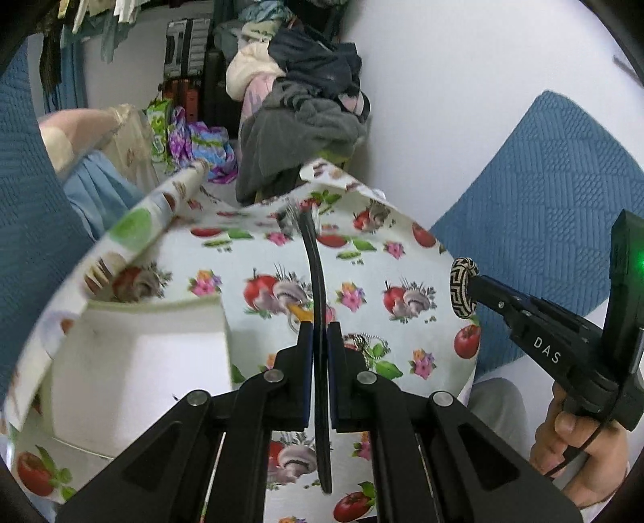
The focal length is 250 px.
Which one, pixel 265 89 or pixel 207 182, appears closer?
pixel 265 89

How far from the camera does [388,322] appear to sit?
16.27 inches

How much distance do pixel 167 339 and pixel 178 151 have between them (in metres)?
1.148

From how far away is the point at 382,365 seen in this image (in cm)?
36.2

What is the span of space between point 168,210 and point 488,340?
0.670 meters

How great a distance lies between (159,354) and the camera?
10.88 inches

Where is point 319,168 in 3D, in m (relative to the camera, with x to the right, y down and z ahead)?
(-0.001, -0.242, 0.583)

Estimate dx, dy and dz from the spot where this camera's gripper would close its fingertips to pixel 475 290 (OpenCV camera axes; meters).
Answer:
(0.114, -0.017, 0.025)

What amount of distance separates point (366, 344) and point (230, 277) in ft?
0.789

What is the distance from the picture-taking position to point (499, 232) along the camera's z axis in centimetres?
37.3

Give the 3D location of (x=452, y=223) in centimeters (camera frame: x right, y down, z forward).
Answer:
(28.7, -9.3, 47.5)

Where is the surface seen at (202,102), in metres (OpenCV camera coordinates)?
(-0.699, -0.976, 1.122)

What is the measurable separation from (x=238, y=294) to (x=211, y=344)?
91 mm

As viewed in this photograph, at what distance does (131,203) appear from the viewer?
0.453m

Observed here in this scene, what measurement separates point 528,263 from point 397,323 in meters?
0.268

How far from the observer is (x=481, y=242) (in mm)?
413

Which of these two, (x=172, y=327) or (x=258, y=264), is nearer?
(x=172, y=327)

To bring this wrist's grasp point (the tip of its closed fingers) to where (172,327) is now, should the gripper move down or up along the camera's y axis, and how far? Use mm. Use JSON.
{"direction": "down", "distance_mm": 46}

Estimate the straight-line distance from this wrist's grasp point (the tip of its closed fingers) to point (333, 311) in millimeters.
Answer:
266

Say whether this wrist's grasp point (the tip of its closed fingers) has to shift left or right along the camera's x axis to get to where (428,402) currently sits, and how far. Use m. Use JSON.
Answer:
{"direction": "right", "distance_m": 0.035}

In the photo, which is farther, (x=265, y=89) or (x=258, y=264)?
(x=265, y=89)

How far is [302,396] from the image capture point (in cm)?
7.0

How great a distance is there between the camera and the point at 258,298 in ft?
1.210

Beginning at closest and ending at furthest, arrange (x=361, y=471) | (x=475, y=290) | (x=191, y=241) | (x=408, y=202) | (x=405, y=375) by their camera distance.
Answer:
1. (x=475, y=290)
2. (x=361, y=471)
3. (x=405, y=375)
4. (x=191, y=241)
5. (x=408, y=202)

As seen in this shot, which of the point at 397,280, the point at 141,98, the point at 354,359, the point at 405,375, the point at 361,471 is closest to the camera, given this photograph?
the point at 354,359

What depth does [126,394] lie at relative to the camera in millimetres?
224

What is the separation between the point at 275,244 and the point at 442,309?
0.338 meters
